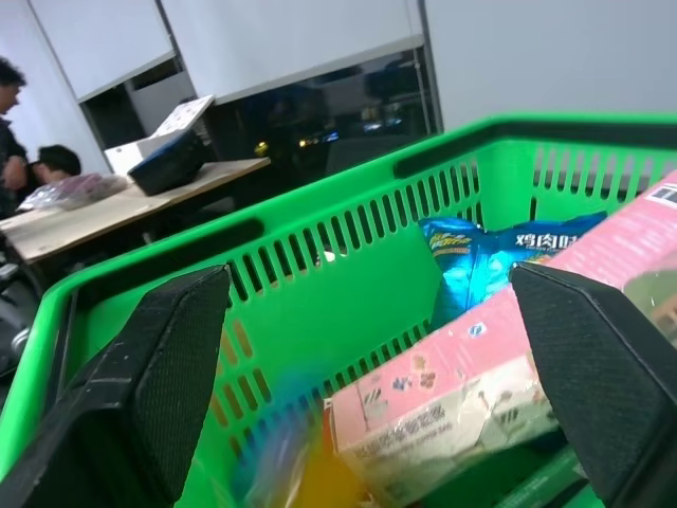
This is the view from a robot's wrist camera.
Operator: Locate the blue packet and estimate the distance from the camera (millimeters). Answer none if you can't see it.
Robot: 496,255, 308 millimetres
